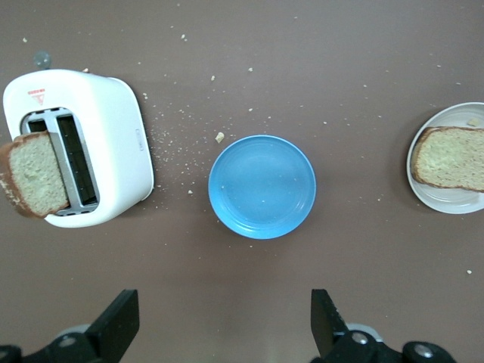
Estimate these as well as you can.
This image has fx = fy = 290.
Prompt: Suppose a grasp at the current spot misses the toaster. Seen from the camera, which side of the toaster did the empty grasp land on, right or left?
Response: Right

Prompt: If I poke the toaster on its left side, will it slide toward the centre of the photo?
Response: Yes

